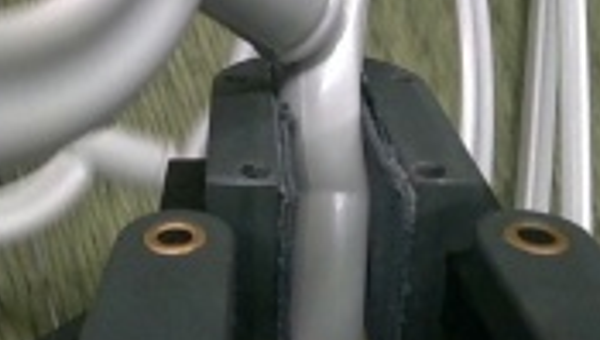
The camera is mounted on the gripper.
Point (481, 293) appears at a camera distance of 0.07 m.
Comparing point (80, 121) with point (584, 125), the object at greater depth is point (584, 125).
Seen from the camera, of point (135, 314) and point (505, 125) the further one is point (505, 125).
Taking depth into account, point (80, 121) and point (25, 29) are 0.01 m apart.
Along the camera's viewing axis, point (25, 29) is 0.06 m out.
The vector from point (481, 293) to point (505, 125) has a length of 0.17 m.
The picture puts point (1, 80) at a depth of 0.06 m.
